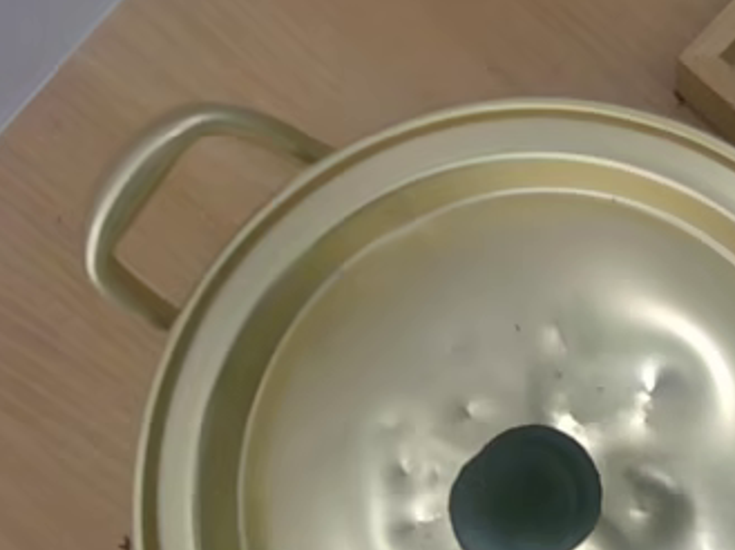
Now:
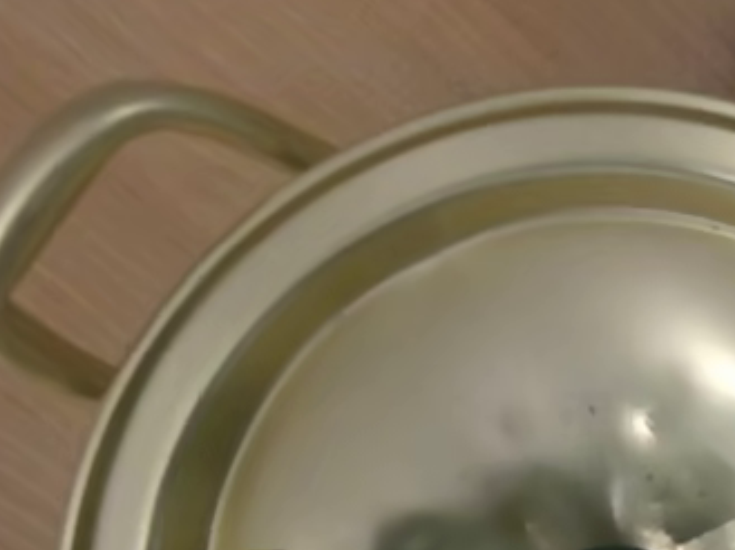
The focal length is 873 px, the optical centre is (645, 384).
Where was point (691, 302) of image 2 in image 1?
[595, 253]
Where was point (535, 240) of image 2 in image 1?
[481, 211]
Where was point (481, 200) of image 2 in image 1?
[440, 182]
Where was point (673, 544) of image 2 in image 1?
[576, 424]
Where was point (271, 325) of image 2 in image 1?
[291, 275]
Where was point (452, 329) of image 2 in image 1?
[421, 278]
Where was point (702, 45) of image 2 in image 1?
[638, 81]
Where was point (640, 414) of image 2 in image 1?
[553, 330]
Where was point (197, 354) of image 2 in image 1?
[239, 295]
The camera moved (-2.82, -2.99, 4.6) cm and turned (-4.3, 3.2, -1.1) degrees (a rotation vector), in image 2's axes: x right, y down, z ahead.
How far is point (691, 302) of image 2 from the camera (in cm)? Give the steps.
In image 1: (595, 253)
Lens distortion: small
With the camera's turn undone = (595, 253) rotated by (4.3, -3.2, 1.1) degrees = (548, 183)
Shift in x = 548 − 691 = -143 px
Pixels from centre = 548 − 645 = -97 px
Depth = (focal length × move right − pixels from centre × move ahead) ÷ shift = (873 × (-2.82) − (-97) × 4.6) ÷ (-143) = (-2461.86 − (-446.2)) ÷ (-143) = -2015.66 ÷ (-143) = 14.1 cm
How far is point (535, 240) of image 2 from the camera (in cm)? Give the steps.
In image 1: (481, 211)
Lens distortion: small
With the camera's turn undone = (481, 211) rotated by (4.3, -3.2, 1.1) degrees = (431, 135)
Shift in y = 135 − 240 = -105 px
Pixels from centre = 135 − 384 = -249 px
Depth = (focal length × move down − pixels from centre × move ahead) ÷ shift = (873 × (-2.99) − (-249) × 4.6) ÷ (-105) = (-2610.27 − (-1145.4)) ÷ (-105) = -1464.87 ÷ (-105) = 14.0 cm
